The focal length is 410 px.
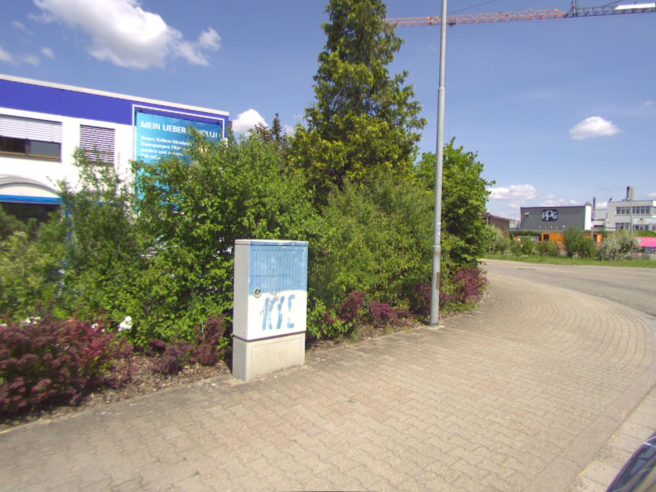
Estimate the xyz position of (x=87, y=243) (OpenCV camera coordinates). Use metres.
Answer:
(-3.72, -0.04, 6.33)

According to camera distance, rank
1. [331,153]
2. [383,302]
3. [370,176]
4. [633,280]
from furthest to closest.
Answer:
[633,280], [331,153], [370,176], [383,302]

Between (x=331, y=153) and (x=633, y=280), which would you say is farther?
(x=633, y=280)

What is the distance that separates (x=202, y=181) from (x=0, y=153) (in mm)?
11696

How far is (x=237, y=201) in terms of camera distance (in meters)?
5.04

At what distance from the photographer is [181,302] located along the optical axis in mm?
5194

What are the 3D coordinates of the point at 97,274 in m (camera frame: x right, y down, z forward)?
(-2.86, 0.34, 5.08)

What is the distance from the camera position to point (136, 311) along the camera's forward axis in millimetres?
6066

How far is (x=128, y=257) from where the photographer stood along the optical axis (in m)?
5.98

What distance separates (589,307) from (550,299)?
2.66 feet

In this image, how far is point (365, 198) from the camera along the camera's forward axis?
915cm

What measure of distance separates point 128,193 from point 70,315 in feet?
5.75

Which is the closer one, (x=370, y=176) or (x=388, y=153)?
(x=370, y=176)

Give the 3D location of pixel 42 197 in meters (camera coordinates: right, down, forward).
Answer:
(-8.27, -1.37, 11.78)

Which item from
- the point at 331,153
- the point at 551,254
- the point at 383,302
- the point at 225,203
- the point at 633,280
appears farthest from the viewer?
the point at 551,254

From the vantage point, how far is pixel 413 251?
766cm

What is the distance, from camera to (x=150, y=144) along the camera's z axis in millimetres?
14845

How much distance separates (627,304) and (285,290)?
8.92 m

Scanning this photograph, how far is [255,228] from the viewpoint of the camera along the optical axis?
539 cm

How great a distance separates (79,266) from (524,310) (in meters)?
7.66

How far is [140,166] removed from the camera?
5.03 meters

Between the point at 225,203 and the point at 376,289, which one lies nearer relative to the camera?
the point at 225,203

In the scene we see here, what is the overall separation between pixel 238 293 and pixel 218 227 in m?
1.16
